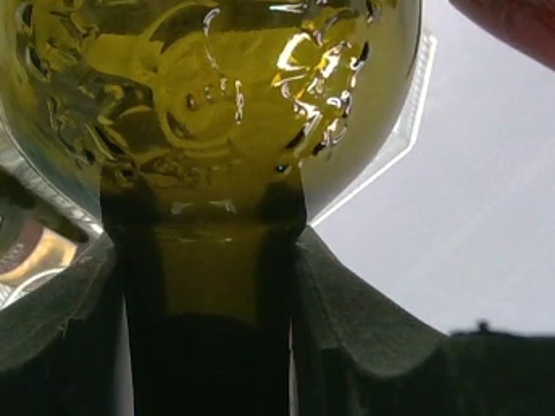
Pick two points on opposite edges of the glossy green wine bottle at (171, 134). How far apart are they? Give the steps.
True size ≈ 5.7 cm
Edge pixels: (15, 137), (387, 132)
Size in pixels = √((387 − 15)² + (137 − 132)²) = 372 px
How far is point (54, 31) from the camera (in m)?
0.081
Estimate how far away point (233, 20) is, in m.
0.078
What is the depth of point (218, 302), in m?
0.095
